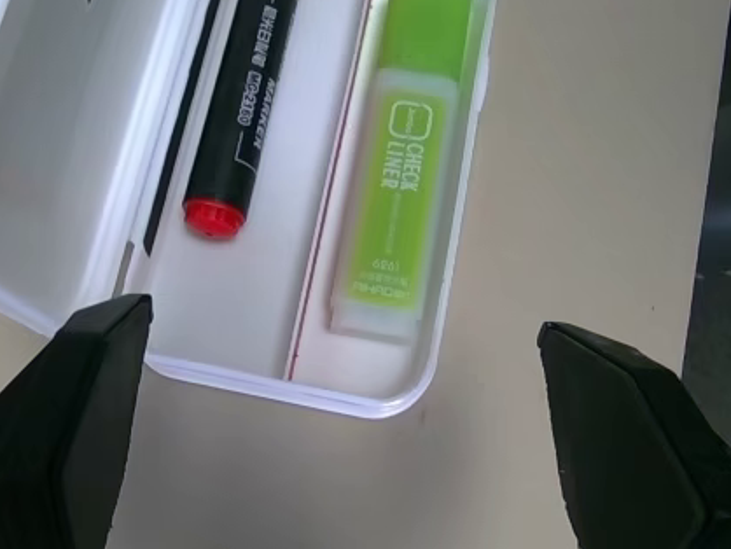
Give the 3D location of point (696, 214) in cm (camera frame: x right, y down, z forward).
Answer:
(9.4, -1.7, 20.7)

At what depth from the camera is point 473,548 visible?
173 mm

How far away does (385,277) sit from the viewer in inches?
7.28

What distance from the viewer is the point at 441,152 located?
19.8cm

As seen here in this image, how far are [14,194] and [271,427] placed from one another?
0.289ft

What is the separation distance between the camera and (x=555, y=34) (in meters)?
0.22

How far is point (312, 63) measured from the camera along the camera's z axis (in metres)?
0.21

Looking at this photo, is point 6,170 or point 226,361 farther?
point 226,361

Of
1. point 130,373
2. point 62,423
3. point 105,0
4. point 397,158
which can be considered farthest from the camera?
point 397,158

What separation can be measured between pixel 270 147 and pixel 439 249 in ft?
0.19

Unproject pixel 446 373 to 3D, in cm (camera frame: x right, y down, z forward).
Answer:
(2.1, 2.7, 18.8)

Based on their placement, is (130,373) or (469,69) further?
(469,69)

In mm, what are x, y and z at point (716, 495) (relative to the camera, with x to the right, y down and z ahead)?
(39, 25, 80)

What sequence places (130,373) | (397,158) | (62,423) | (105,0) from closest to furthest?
1. (62,423)
2. (130,373)
3. (105,0)
4. (397,158)

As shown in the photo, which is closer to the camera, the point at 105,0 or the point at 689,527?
the point at 689,527

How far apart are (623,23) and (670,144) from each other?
43mm

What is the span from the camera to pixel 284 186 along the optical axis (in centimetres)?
19.8

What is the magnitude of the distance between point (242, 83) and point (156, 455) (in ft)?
0.35

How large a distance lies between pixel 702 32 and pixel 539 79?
2.10 inches

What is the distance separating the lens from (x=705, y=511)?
0.259ft

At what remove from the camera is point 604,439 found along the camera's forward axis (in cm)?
10.2

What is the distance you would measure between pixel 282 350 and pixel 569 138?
106mm

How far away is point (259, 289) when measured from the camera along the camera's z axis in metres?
0.19
